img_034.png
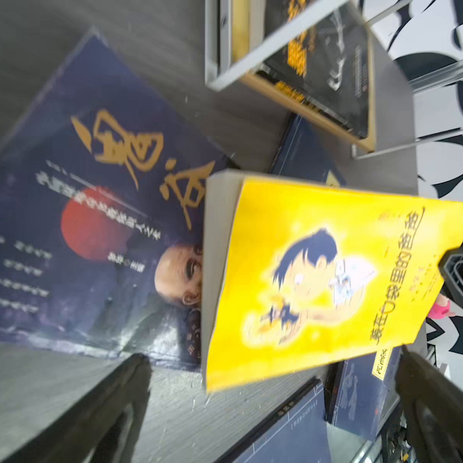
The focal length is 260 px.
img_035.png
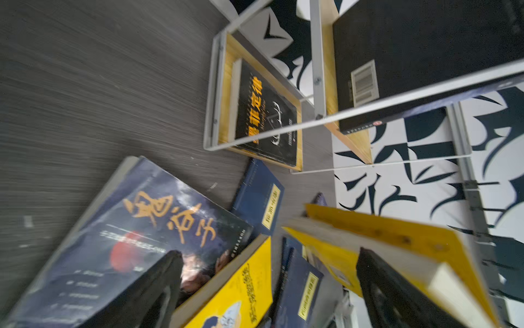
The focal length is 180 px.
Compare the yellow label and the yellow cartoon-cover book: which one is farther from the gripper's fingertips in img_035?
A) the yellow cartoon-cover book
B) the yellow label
B
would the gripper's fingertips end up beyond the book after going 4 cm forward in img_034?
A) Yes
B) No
B
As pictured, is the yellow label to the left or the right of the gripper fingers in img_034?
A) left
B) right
B
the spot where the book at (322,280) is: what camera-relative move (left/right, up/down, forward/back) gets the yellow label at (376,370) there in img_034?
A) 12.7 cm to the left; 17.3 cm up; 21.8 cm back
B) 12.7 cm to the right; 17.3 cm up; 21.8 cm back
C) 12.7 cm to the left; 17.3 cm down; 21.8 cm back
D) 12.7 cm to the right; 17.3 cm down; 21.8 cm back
A
